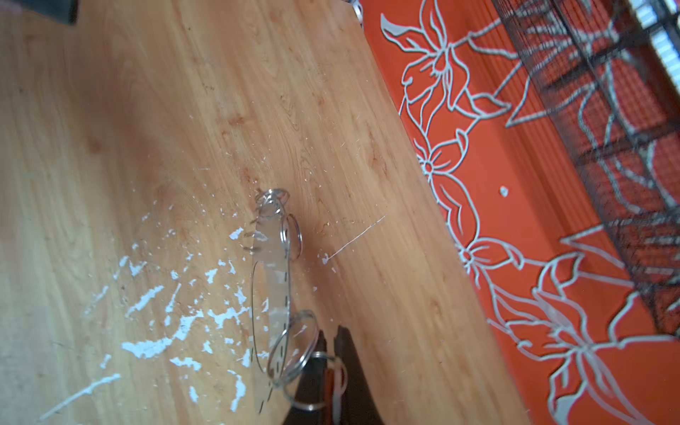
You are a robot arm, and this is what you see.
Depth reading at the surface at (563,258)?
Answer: 46.9 cm
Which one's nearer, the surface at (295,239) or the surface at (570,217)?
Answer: the surface at (295,239)
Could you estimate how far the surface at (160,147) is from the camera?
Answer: 30.2 cm
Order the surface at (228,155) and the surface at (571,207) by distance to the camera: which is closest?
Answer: the surface at (228,155)
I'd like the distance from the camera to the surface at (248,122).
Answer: 38.1 cm
